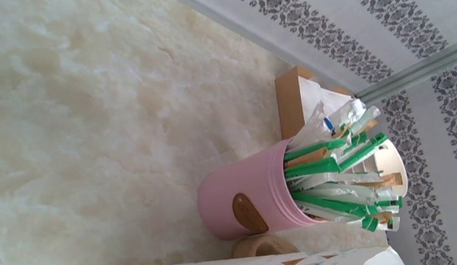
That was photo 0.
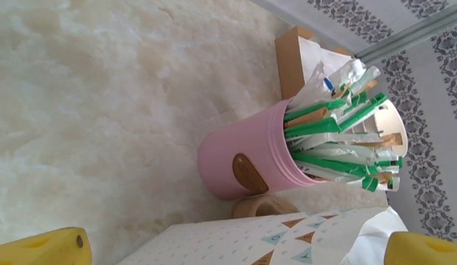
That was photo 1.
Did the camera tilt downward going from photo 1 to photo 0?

no

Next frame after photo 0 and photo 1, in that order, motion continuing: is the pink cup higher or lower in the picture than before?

higher

